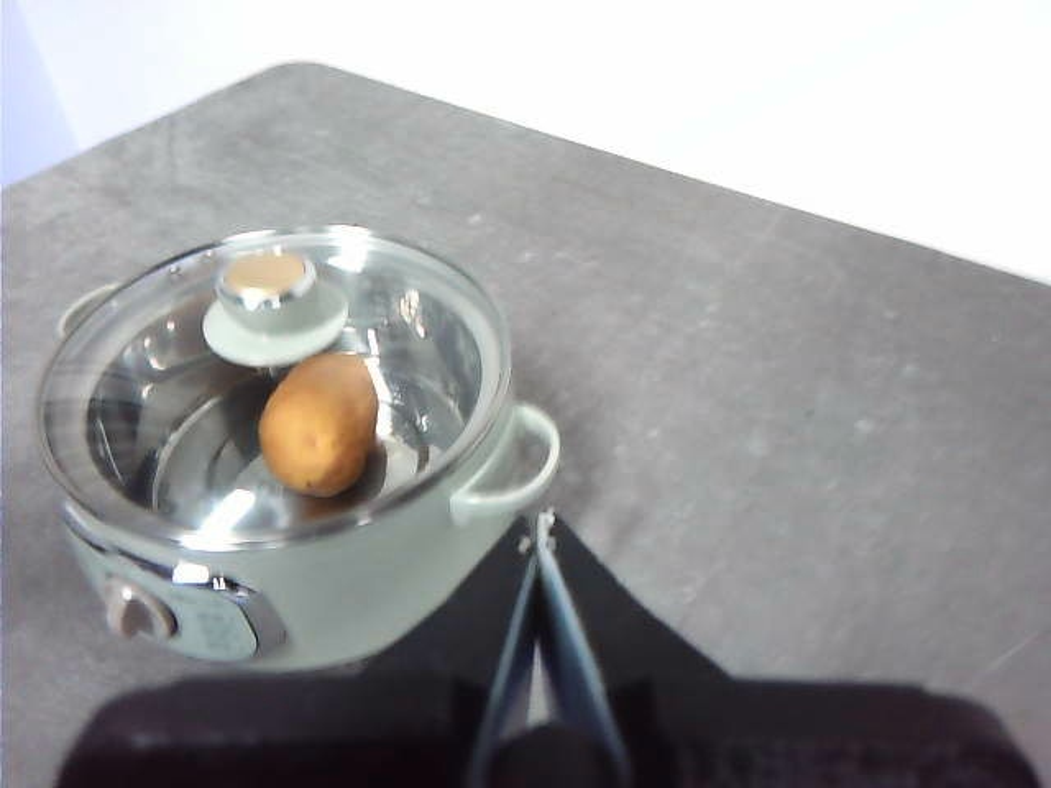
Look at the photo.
How much distance separates the camera from the pot? Reply in plain English.
Looks like 32.0cm.
In the real world, how wide is the potato? Reply in plain English.
6.4cm or so.
Measure the straight-line distance from the potato at [319, 414] to the pot at [214, 562]. Reply in plain English.
Around 11.4cm.
Depth to the potato, please. Reply in plain English.
Estimated at 41.6cm.
Find the depth of the lid at [155, 389]. Reply in plain English.
Roughly 44.2cm.
